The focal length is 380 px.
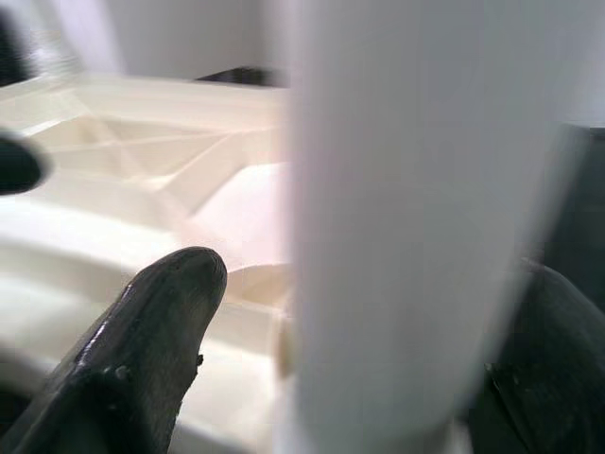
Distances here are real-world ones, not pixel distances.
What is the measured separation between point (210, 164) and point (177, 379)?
245 millimetres

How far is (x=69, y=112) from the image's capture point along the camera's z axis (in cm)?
39.1

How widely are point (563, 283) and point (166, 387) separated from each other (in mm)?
70

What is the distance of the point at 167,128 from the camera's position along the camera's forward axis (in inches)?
13.62

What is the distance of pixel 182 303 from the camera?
0.239 feet

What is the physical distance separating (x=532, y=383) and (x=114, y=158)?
0.30 meters

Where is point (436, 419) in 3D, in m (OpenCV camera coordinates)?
(0.024, 0.035, 0.068)

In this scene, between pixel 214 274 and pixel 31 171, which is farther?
pixel 31 171

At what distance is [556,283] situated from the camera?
0.07m

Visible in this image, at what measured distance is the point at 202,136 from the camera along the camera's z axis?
1.032 ft

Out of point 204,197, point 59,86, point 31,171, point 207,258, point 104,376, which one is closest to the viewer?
point 104,376

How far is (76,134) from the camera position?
33.8 centimetres

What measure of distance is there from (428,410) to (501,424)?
14mm

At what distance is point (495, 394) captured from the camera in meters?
0.07

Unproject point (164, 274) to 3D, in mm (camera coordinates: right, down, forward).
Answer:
(-25, 10, 70)

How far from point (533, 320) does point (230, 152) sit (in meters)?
0.27

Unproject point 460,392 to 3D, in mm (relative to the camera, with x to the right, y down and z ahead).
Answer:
(28, 30, 68)

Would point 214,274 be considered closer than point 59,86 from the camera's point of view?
Yes

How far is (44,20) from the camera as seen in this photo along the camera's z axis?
18.09 inches

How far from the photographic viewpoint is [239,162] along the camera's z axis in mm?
309

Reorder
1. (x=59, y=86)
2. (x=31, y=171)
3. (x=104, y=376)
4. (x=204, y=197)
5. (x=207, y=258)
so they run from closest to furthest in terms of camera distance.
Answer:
1. (x=104, y=376)
2. (x=207, y=258)
3. (x=31, y=171)
4. (x=204, y=197)
5. (x=59, y=86)

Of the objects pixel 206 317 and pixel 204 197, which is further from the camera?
pixel 204 197
